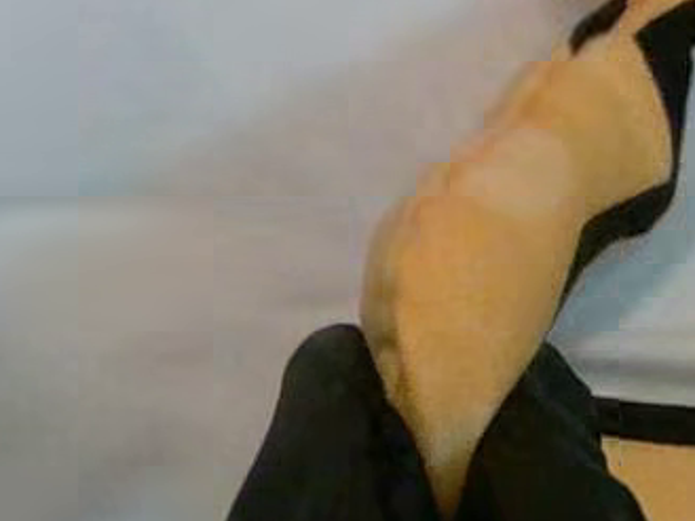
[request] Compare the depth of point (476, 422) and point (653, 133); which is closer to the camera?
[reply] point (476, 422)
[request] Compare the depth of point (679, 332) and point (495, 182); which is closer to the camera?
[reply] point (495, 182)
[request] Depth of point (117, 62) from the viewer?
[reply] ~173 mm
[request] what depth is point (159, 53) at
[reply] ~174 mm
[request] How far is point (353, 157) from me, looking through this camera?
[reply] ~172 mm
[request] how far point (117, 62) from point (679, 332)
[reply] ~119 mm
